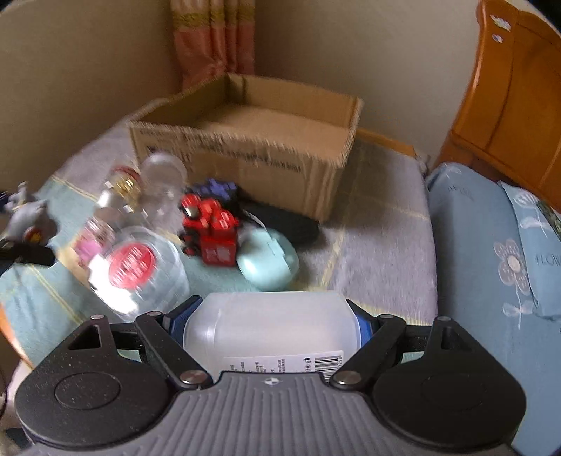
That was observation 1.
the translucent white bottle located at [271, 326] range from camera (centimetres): 10.5
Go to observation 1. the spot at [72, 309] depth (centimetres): 19.0
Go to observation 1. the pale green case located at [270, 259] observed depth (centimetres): 22.0
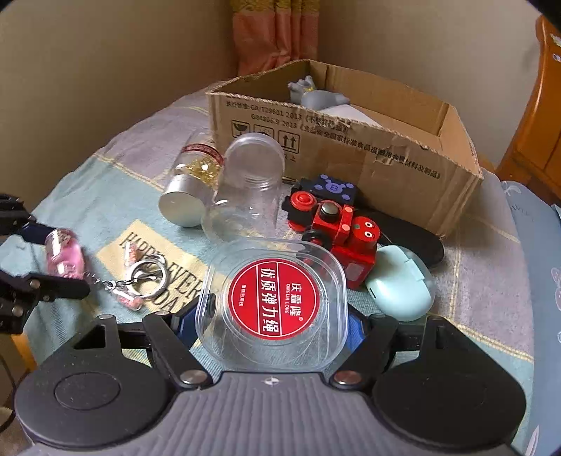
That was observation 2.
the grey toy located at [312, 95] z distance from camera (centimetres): 26.6
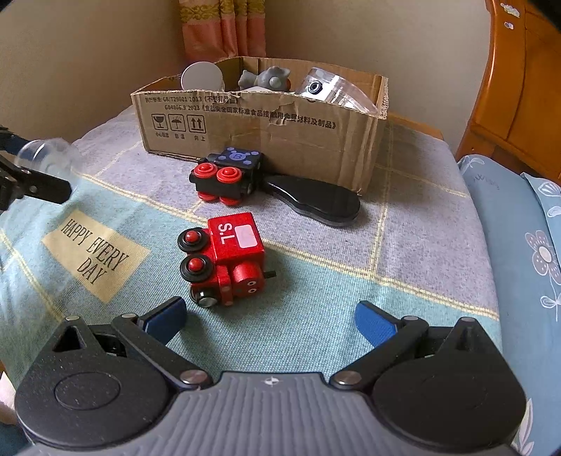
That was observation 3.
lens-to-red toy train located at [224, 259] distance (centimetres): 14.3
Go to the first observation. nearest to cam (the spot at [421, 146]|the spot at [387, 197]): spot at [387, 197]
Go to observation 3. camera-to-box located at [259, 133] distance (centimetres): 21.0
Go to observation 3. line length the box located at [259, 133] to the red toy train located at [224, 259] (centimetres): 12.2
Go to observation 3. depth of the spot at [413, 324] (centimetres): 8.4
